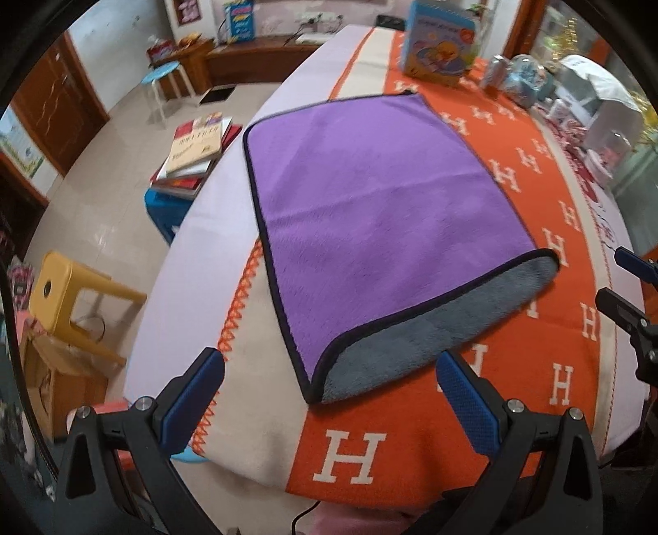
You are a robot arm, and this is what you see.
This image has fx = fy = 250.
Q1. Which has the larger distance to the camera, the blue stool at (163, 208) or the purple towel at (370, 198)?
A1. the blue stool

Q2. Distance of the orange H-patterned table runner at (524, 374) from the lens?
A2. 17.7 centimetres

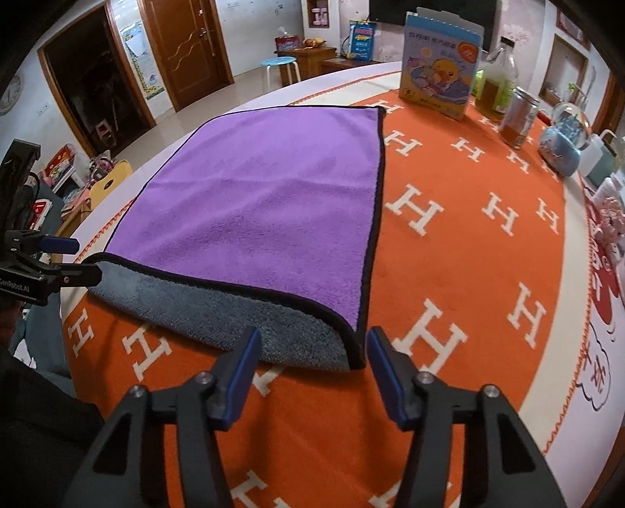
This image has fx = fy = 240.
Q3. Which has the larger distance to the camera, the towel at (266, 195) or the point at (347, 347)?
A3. the towel at (266, 195)

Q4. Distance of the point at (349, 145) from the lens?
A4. 24.6 centimetres

